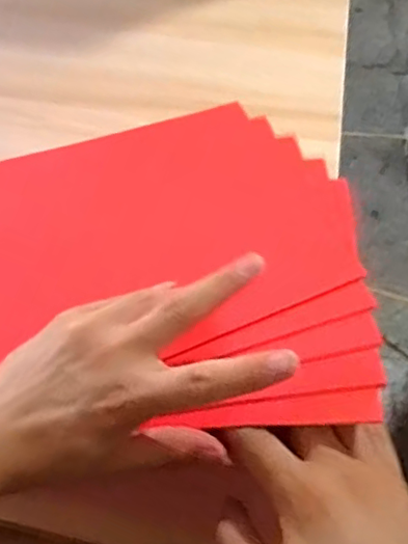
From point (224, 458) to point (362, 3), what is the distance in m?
2.224

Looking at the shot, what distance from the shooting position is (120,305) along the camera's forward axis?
13.98 inches

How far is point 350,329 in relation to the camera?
1.234 ft

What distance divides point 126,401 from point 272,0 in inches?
30.43

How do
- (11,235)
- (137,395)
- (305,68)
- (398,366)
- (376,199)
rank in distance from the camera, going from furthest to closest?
(376,199) > (398,366) > (305,68) > (11,235) > (137,395)

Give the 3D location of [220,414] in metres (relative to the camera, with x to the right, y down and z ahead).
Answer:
(0.009, 0.080, 0.360)

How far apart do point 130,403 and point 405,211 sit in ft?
4.911

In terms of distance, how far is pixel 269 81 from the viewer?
2.714ft

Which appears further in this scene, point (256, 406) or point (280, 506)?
point (256, 406)

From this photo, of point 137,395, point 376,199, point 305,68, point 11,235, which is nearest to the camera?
point 137,395

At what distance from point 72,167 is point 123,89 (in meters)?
0.409

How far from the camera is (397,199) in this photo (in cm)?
169.8

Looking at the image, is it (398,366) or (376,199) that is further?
(376,199)

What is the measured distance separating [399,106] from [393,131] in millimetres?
126

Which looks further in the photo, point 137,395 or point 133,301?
point 133,301

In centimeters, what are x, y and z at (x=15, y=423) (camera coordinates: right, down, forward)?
(-9.9, 7.8, 32.4)

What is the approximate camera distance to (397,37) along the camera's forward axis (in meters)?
2.097

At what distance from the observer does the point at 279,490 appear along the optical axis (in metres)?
0.327

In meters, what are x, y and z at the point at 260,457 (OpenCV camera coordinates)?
(0.029, 0.097, 0.340)

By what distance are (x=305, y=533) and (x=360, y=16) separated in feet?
7.184

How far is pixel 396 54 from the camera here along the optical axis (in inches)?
81.08

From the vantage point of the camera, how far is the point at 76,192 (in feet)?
1.576

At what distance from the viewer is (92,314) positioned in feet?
1.137
